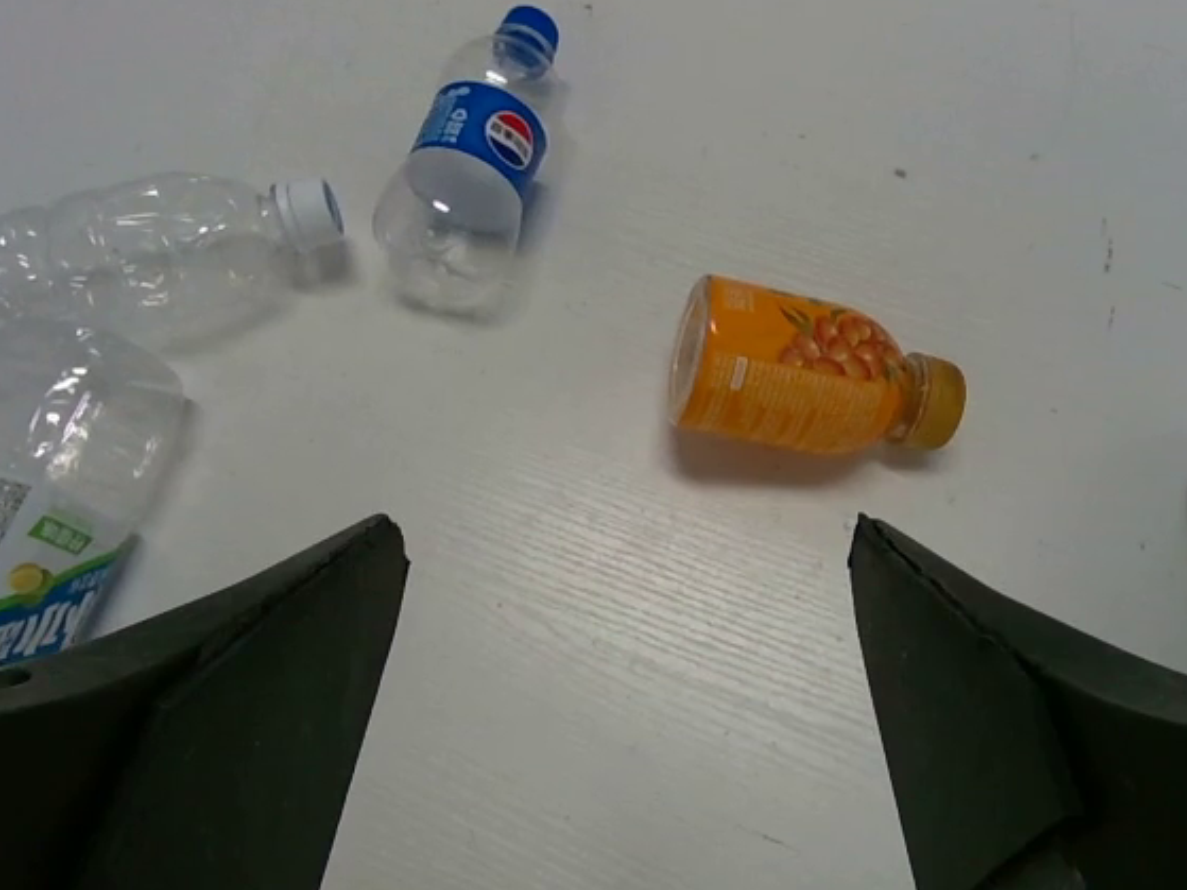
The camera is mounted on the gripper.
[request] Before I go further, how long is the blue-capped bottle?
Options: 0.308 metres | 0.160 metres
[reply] 0.160 metres
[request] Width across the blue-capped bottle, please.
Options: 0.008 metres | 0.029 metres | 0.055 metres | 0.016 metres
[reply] 0.055 metres
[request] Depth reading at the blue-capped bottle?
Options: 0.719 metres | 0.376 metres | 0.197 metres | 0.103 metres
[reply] 0.376 metres
